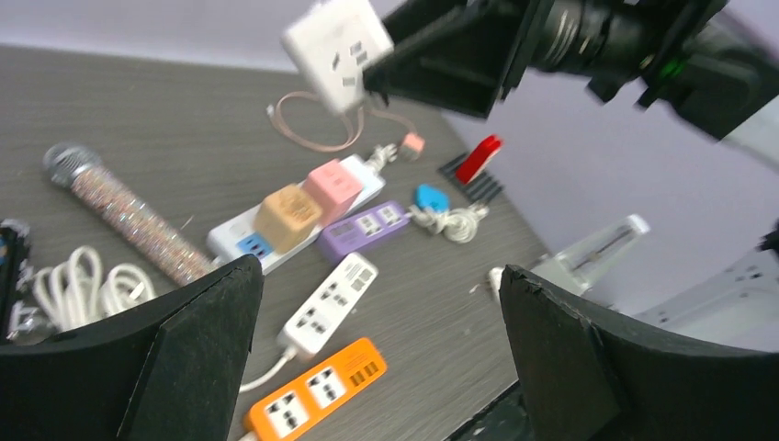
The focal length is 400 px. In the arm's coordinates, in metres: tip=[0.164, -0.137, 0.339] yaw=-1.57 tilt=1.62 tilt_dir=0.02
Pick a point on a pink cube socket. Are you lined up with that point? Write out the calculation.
Pink cube socket: pixel (331, 186)
Going straight down, the gripper lands: below the picture
Gap right in the picture ≈ 0.041 m
Gap up in the picture ≈ 0.304 m
Picture right, in the arm's axes = (cos(yaw), sin(yaw)) = (cos(-1.57), sin(-1.57)) = (0.001, -1.000)
Picture up, in the arm's axes = (-sin(yaw), cos(yaw)) = (1.000, 0.001)
Move = gap right × picture right + gap up × picture up = 0.041 × (0.001, -1.000) + 0.304 × (1.000, 0.001) = (0.304, -0.041) m
New position = tip + move = (0.164, -0.137) + (0.304, -0.041) = (0.468, -0.178) m
Distance to move = √(0.304² + (-0.041)²) = 0.307 m
Lined up (within 0.02 m)? 0.307 ≥ 0.02, so no
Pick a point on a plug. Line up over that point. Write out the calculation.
Plug: pixel (336, 39)
Going straight down, the gripper lands: below the picture
Gap right in the picture ≈ -0.036 m
Gap up in the picture ≈ 0.142 m
Picture right, in the arm's axes = (cos(yaw), sin(yaw)) = (cos(-1.57), sin(-1.57)) = (0.001, -1.000)
Picture up, in the arm's axes = (-sin(yaw), cos(yaw)) = (1.000, 0.001)
Move = gap right × picture right + gap up × picture up = -0.036 × (0.001, -1.000) + 0.142 × (1.000, 0.001) = (0.142, 0.036) m
New position = tip + move = (0.164, -0.137) + (0.142, 0.036) = (0.306, -0.101) m
Distance to move = √(0.142² + 0.036²) = 0.146 m
Lined up to begin with (within 0.02 m)? 0.146 ≥ 0.02, so no
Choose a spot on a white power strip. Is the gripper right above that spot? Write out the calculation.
White power strip: pixel (312, 325)
Going straight down, the gripper lands: below the picture
Gap right in the picture ≈ 0.059 m
Gap up in the picture ≈ 0.136 m
Picture right, in the arm's axes = (cos(yaw), sin(yaw)) = (cos(-1.57), sin(-1.57)) = (0.001, -1.000)
Picture up, in the arm's axes = (-sin(yaw), cos(yaw)) = (1.000, 0.001)
Move = gap right × picture right + gap up × picture up = 0.059 × (0.001, -1.000) + 0.136 × (1.000, 0.001) = (0.136, -0.059) m
New position = tip + move = (0.164, -0.137) + (0.136, -0.059) = (0.300, -0.196) m
Distance to move = √(0.136² + (-0.059)²) = 0.148 m
Lined up (within 0.02 m)? 0.148 ≥ 0.02, so no
